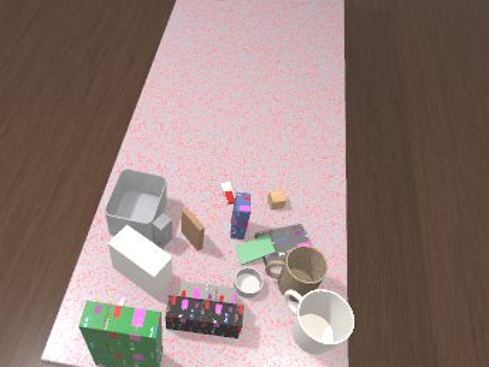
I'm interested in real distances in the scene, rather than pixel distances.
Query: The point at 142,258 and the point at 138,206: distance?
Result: 21 centimeters
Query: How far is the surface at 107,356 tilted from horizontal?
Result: 90 deg
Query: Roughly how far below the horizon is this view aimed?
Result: 52 deg
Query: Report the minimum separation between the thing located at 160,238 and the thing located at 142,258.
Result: 4 centimeters
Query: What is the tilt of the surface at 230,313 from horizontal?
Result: 0 deg
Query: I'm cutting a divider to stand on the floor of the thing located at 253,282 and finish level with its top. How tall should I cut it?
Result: 2 centimeters
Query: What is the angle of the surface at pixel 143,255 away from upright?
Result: 90 deg
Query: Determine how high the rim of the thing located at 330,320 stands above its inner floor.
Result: 9 centimeters
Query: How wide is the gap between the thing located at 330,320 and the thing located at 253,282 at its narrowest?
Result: 5 centimeters
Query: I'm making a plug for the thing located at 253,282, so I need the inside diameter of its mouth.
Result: 5 centimeters
